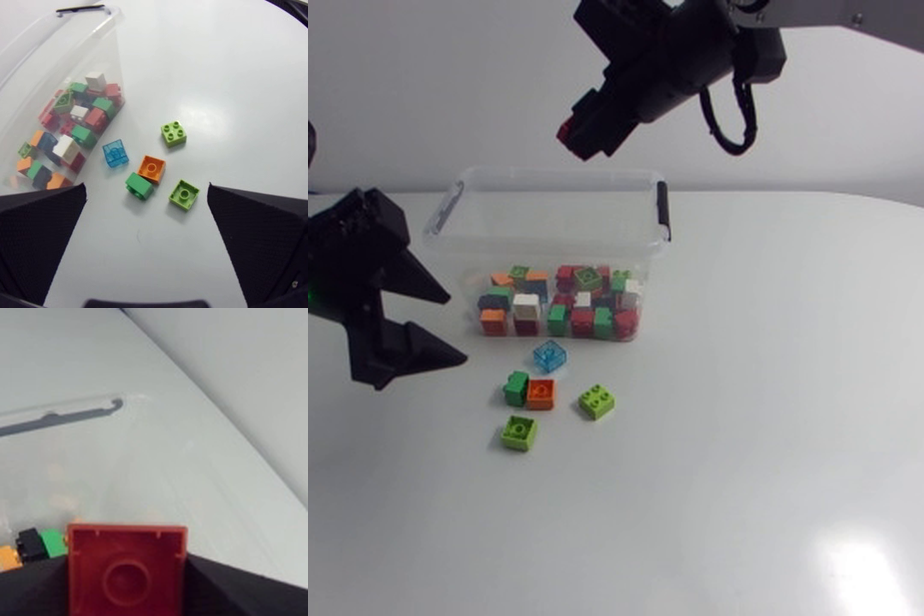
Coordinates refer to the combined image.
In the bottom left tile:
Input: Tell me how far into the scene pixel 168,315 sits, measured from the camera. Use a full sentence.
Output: The depth of pixel 168,315 is 72 cm.
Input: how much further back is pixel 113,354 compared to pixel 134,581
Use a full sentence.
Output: Depth-wise, pixel 113,354 exceeds pixel 134,581 by 59 cm.
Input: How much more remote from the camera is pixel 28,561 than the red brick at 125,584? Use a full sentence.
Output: Depth-wise, pixel 28,561 exceeds the red brick at 125,584 by 26 cm.
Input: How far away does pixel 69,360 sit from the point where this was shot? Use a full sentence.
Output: The distance between the lens and pixel 69,360 is 64 cm.
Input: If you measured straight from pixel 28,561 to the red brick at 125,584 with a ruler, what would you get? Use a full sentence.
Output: Going straight from pixel 28,561 to the red brick at 125,584 covers 29 cm.
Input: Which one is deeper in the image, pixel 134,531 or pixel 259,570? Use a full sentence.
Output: Of pixel 259,570 and pixel 134,531, the more distant from the viewpoint is pixel 259,570.
